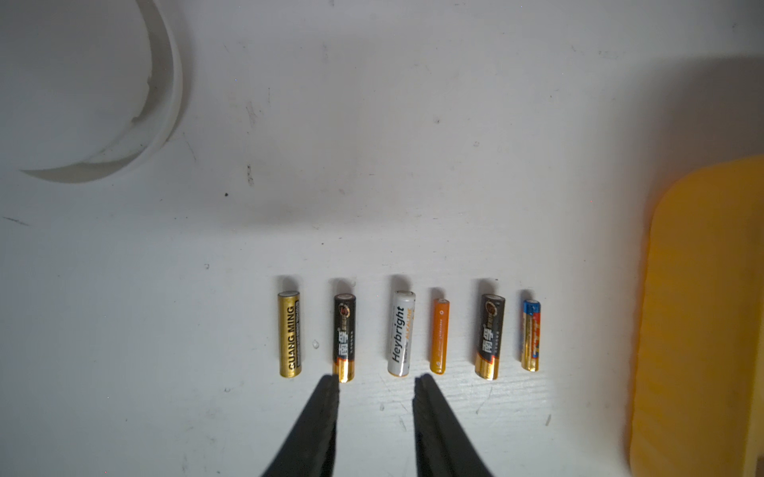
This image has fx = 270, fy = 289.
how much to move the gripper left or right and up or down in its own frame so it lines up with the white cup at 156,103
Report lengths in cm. left 12.3; up 8.2
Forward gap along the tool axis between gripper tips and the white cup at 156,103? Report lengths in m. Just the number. 0.101
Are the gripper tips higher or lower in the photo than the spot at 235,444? higher
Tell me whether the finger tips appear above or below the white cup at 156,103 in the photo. below
